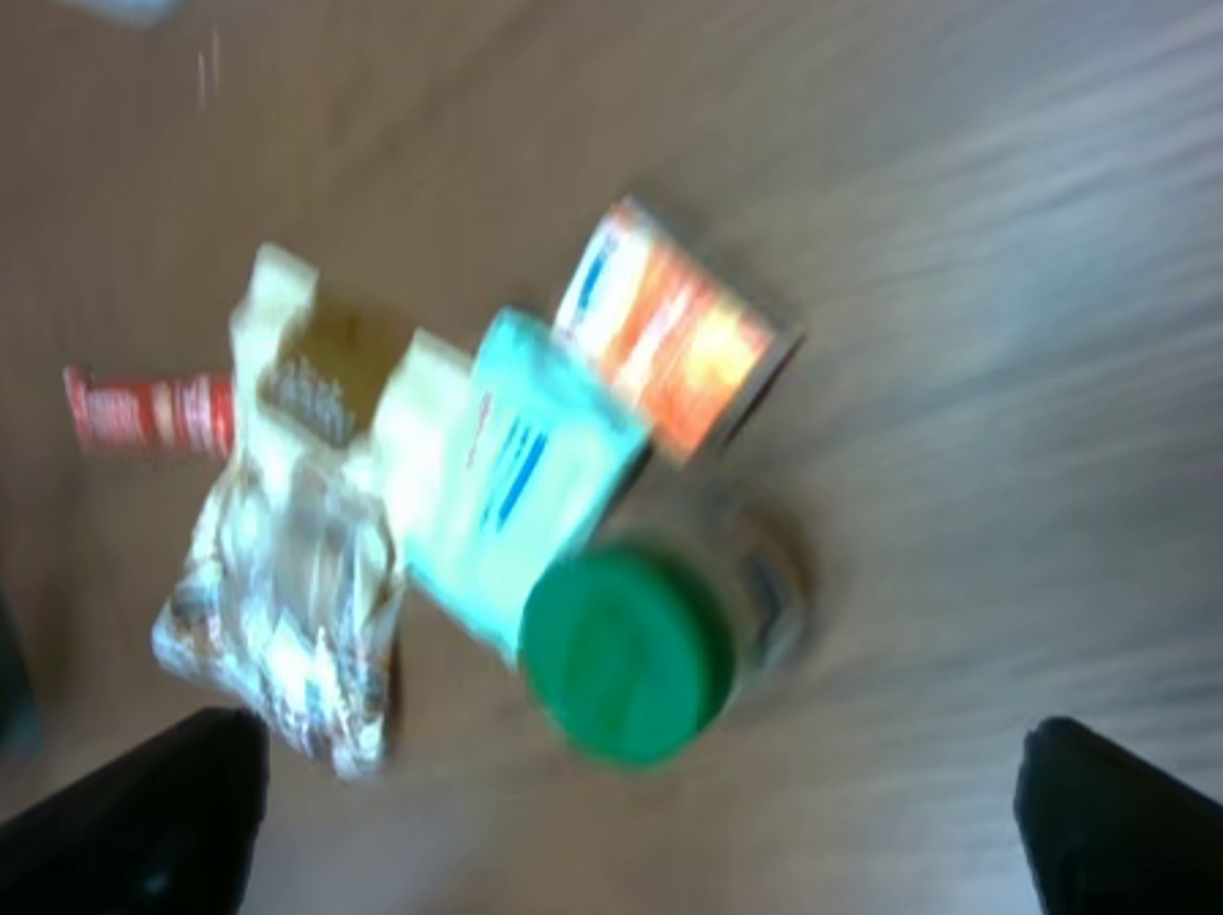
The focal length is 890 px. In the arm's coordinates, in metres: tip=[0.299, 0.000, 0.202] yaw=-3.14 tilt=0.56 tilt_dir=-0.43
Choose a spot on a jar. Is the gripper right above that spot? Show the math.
Jar: pixel (663, 624)
Where the gripper would land: (986, 426)
Error right in the picture ≈ -0.070 m
Error up in the picture ≈ -0.052 m
Picture right, in the arm's axes = (cos(yaw), sin(yaw)) = (cos(-3.14), sin(-3.14)) = (-1.000, -0.002)
Picture up, in the arm's axes = (-sin(yaw), cos(yaw)) = (0.002, -1.000)
Move = error right × picture right + error up × picture up = -0.070 × (-1.000, -0.002) + (-0.052) × (0.002, -1.000) = (0.070, 0.052) m
Target = tip + move = (0.299, 0.000) + (0.070, 0.052) = (0.369, 0.052) m
Length of the move = √(0.070² + 0.052²) = 0.087 m
Lined up (within 0.02 m)? 0.087 ≥ 0.02, so no
